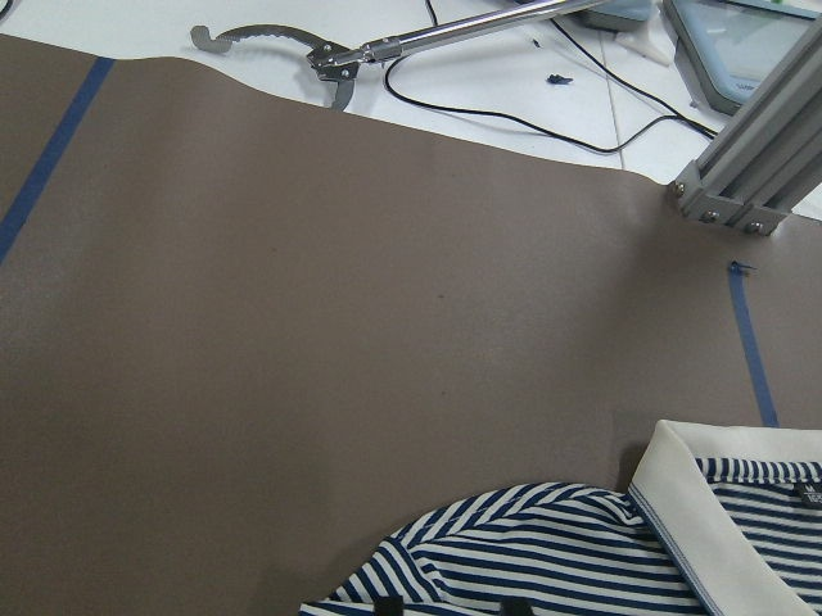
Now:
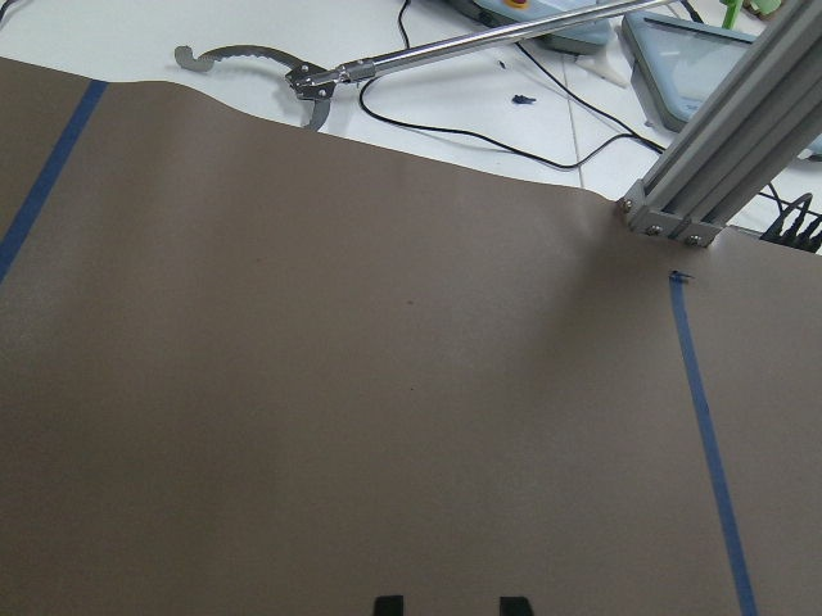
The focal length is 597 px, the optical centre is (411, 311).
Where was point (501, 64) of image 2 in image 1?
[535, 43]
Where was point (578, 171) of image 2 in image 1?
[619, 155]
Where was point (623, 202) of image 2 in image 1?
[675, 185]
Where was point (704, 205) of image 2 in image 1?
[767, 189]
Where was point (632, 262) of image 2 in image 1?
[686, 251]
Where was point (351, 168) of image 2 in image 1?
[376, 150]
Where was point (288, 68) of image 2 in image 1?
[309, 48]
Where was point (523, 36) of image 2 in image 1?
[558, 12]
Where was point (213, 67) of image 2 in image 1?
[231, 48]
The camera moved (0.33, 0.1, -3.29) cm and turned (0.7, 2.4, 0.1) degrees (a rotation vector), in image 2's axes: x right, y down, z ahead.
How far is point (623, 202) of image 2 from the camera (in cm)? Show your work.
Match in image 1: (675, 185)
Lens distortion: small
With the camera's turn undone = (675, 185) rotated by (-0.7, -2.4, -0.1) degrees = (645, 194)
Parallax in x = 645 − 623 = 22 px
Pixels from centre = 645 − 411 = 234 px
Depth = (focal length × move right − pixels from centre × move ahead) ÷ parallax = (597 × 0.33 − 234 × (-3.29)) ÷ 22 = (197.01 − (-769.86)) ÷ 22 = 966.87 ÷ 22 = 43.9 cm
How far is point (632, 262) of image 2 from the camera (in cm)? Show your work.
Match in image 1: (686, 251)
Lens distortion: small
With the camera's turn undone = (686, 251) rotated by (-0.7, -2.4, -0.1) degrees = (656, 259)
Parallax in x = 656 − 632 = 24 px
Pixels from centre = 656 − 411 = 245 px
Depth = (focal length × move right − pixels from centre × move ahead) ÷ parallax = (597 × 0.33 − 245 × (-3.29)) ÷ 24 = (197.01 − (-806.05)) ÷ 24 = 1003.06 ÷ 24 = 41.8 cm
